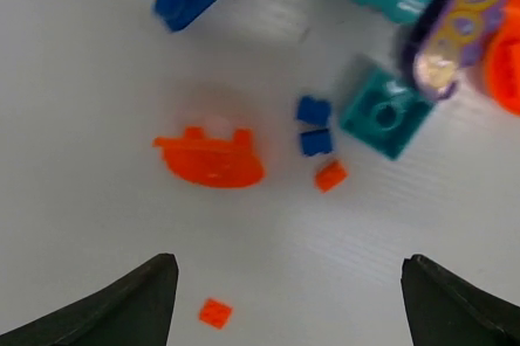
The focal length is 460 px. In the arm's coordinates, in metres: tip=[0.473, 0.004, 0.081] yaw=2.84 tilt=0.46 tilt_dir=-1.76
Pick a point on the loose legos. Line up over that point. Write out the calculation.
Loose legos: at (385, 113)
Going straight down, the gripper lands at: (299, 165)
Offset right in the picture ≈ 0.039 m
Offset up in the picture ≈ 0.031 m
Picture right, in the arm's axes = (cos(yaw), sin(yaw)) = (cos(2.84), sin(2.84)) = (-0.955, 0.297)
Picture up, in the arm's axes = (-sin(yaw), cos(yaw)) = (-0.297, -0.955)
Move = offset right · picture right + offset up · picture up = 0.039 · (-0.955, 0.297) + 0.031 · (-0.297, -0.955) = (-0.046, -0.018) m
Goal = tip + move = (0.473, 0.004) + (-0.046, -0.018) = (0.427, -0.014) m
Distance to move = √((-0.046)² + (-0.018)²) = 0.049 m
Already lined up (within 0.02 m)? 0.049 ≥ 0.02, so no
